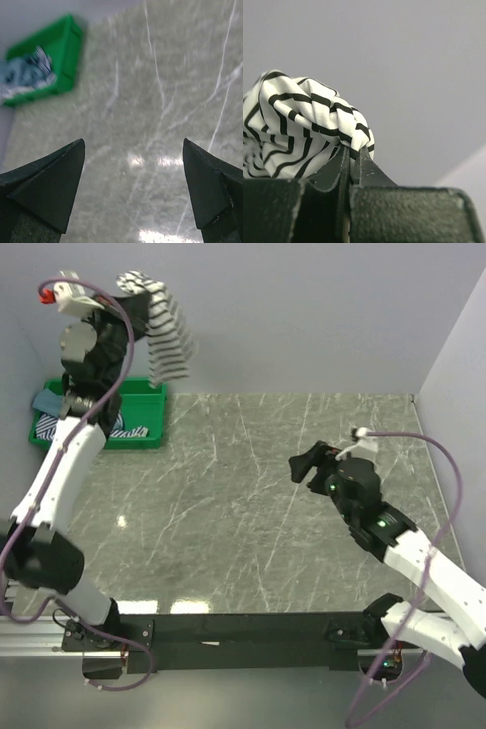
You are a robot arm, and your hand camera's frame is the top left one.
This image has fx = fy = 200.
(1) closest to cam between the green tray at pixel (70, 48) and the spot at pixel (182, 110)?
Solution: the spot at pixel (182, 110)
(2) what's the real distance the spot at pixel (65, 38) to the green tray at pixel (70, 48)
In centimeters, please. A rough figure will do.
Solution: 3 cm
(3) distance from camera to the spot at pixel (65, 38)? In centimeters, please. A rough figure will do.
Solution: 58 cm
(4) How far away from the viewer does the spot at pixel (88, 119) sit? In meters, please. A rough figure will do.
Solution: 0.52 m
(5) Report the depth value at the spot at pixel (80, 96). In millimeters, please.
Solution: 561 mm
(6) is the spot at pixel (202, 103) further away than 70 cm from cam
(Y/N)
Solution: N
